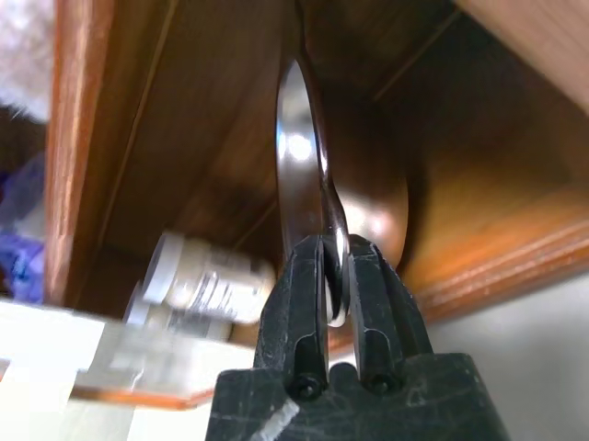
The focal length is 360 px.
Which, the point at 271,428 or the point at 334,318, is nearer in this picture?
the point at 271,428

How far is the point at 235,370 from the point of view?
65 mm

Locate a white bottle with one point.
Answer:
(213, 277)

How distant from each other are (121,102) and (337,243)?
15.2cm

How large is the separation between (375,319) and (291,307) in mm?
18

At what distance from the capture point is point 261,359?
0.237ft

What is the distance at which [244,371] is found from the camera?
64 millimetres

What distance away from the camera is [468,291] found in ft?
0.523

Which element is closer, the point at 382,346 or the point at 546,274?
the point at 382,346

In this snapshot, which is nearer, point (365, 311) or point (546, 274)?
point (365, 311)

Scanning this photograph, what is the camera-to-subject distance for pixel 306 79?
128mm

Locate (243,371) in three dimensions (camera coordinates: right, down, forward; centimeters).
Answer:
(-0.9, 2.7, 6.5)

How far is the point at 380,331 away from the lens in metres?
0.071

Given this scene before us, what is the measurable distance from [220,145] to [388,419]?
10.67 inches

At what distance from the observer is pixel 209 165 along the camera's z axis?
318 mm

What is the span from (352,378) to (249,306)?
9.79 inches

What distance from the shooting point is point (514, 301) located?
0.143 meters

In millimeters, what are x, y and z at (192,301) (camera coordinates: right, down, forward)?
(-77, 64, 282)
